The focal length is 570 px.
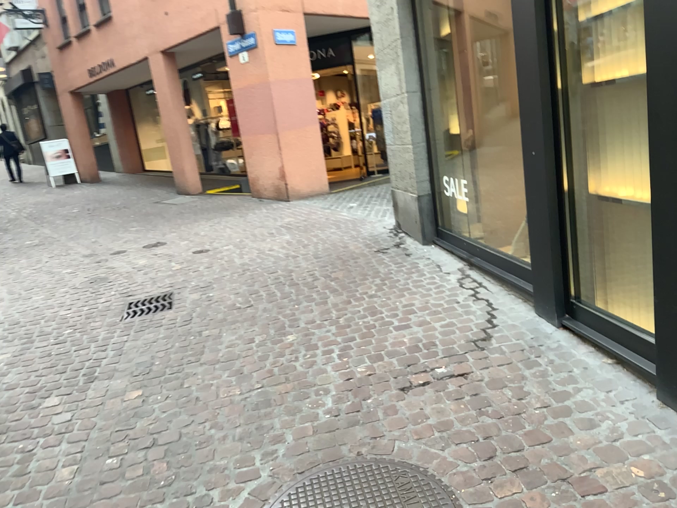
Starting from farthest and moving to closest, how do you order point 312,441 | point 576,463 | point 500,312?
point 500,312 → point 312,441 → point 576,463

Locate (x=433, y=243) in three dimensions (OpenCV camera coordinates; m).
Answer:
(0.89, -0.10, 4.97)

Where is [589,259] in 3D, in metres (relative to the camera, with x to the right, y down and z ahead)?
(1.39, 0.03, 3.06)

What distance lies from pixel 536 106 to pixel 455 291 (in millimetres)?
1432

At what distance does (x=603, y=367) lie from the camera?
2580 mm

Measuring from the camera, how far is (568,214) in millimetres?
3021

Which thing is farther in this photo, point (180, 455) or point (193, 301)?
point (193, 301)

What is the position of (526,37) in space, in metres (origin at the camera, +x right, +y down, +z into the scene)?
(0.95, -1.06, 2.77)

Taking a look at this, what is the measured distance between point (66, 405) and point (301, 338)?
4.42 feet

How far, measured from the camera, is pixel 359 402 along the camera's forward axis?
8.71ft

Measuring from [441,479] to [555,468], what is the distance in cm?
40

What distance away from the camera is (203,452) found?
97.4 inches

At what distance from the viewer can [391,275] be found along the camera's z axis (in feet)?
14.4

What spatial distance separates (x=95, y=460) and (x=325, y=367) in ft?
3.88

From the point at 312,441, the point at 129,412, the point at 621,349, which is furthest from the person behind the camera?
the point at 129,412

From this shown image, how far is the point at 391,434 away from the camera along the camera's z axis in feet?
7.81

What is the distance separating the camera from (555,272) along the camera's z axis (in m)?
3.01

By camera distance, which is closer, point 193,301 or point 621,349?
point 621,349

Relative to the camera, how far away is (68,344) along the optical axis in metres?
3.96

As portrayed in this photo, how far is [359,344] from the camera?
326 centimetres

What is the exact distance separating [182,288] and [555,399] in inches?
133

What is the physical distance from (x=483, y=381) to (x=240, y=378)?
128 centimetres

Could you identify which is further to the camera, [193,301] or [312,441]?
[193,301]
